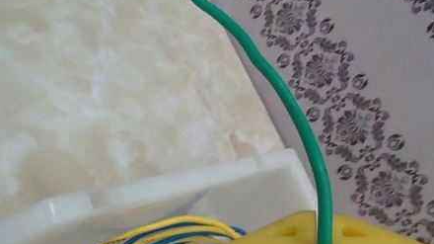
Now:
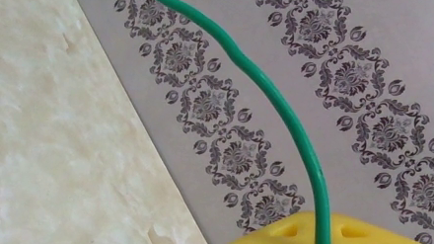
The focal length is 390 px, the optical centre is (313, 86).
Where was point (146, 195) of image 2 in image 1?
[230, 102]
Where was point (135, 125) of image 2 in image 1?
[222, 40]
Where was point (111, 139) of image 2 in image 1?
[198, 49]
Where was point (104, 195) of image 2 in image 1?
[188, 96]
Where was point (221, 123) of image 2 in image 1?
[303, 36]
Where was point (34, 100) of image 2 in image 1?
[126, 5]
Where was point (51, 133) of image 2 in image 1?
[141, 36]
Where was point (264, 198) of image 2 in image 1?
[346, 112]
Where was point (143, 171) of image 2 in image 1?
[228, 81]
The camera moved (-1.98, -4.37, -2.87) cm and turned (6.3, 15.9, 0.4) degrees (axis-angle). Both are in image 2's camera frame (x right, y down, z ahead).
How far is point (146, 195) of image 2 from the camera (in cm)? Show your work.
In image 1: (230, 102)
Lens distortion: small
Corrected for the turn = (230, 102) rotated by (-6.3, -15.9, -0.4) degrees = (105, 151)
Disparity in y = 151 - 195 = -44 px
Pixels from centre = 151 - 86 = 65 px
Depth = (focal length * move down - pixels from centre * move ahead) / disparity = (390 * (-4.37) - 65 * (-2.87)) / (-44) = (-1704.3 - (-186.55)) / (-44) = -1517.75 / (-44) = 34.5 cm
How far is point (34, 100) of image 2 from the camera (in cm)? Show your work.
In image 1: (126, 5)
Lens distortion: too large to triangulate
Estimated depth: about 29.9 cm
